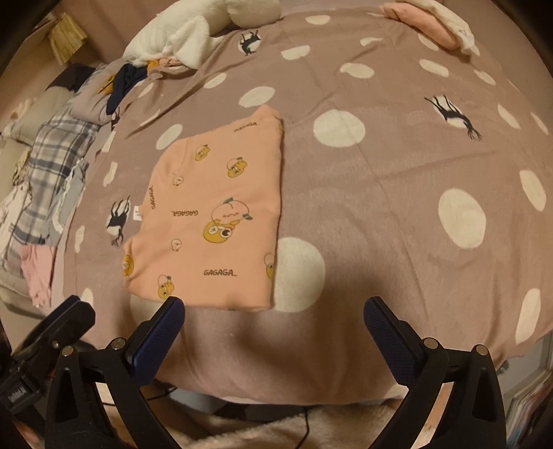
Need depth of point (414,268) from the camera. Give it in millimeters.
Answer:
about 163mm
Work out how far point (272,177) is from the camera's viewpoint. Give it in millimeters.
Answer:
about 215mm
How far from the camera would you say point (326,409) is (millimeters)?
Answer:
about 239mm
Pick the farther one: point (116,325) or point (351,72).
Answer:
point (351,72)
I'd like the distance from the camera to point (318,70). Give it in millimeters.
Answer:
about 305mm
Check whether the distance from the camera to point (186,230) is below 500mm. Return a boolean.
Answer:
true
